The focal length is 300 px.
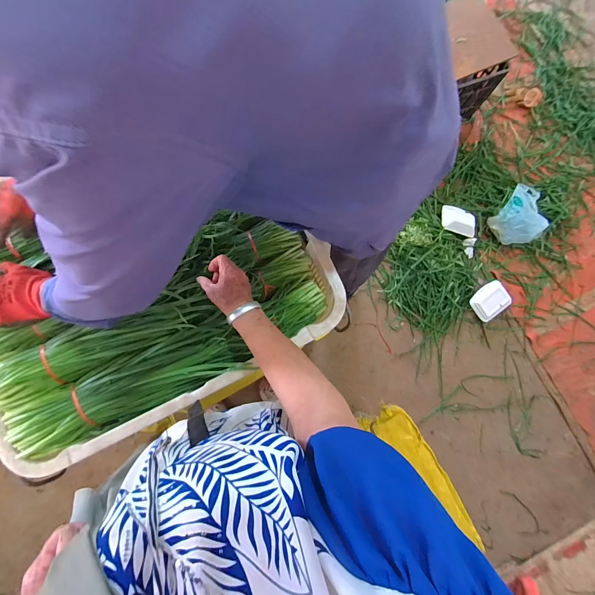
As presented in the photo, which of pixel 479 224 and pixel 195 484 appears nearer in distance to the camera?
pixel 195 484

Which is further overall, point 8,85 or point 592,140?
point 592,140

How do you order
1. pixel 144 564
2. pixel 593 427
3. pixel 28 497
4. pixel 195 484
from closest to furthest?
pixel 144 564
pixel 195 484
pixel 28 497
pixel 593 427

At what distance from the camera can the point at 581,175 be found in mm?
1364

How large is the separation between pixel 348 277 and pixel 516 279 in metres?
0.93

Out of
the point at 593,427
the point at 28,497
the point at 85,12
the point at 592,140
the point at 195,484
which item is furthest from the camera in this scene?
the point at 592,140

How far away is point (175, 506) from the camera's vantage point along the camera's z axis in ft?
0.89

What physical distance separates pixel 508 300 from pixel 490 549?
95.9 centimetres

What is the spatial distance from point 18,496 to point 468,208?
82.10 inches

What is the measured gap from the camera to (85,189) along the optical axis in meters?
0.17

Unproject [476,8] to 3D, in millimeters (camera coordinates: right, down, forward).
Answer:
(661, -1067, 1102)

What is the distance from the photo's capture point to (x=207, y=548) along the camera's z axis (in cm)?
22.1

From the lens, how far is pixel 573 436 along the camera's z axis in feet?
3.95

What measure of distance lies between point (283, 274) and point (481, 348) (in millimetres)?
1041

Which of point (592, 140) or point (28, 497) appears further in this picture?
point (592, 140)

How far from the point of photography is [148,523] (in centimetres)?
26.6

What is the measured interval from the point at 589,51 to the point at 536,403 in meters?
1.76

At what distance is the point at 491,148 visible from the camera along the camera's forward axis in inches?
54.44

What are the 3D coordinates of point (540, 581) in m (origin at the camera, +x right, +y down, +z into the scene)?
(0.894, 1.046, 1.099)

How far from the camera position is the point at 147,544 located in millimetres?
248

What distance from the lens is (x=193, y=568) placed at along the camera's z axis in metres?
0.21

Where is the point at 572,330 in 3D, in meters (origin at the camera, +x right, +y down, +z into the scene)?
(1.162, 0.137, 1.263)

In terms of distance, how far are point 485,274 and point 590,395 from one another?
0.65 m
